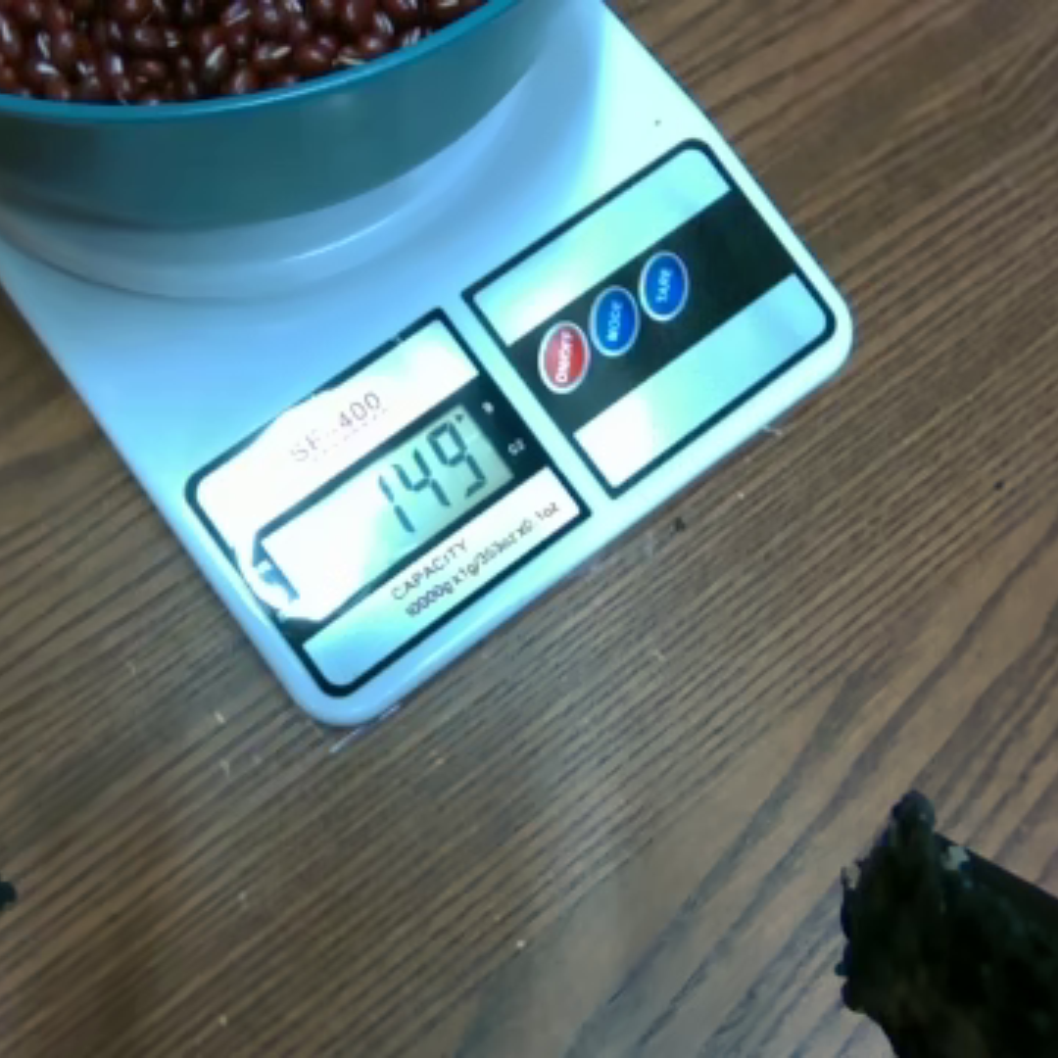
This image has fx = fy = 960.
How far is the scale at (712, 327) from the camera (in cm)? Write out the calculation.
Real size: about 15.0 cm
Edges: (116, 447), (654, 62)
Apparent size = sqrt((654 - 116)^2 + (447 - 62)^2) = 662 px
Distance = focal length * real size / apparent size = 960 * 15.0 / 662 = 21.8 cm
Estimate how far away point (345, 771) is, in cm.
20.7
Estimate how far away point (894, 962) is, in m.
0.093
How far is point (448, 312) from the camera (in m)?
0.208
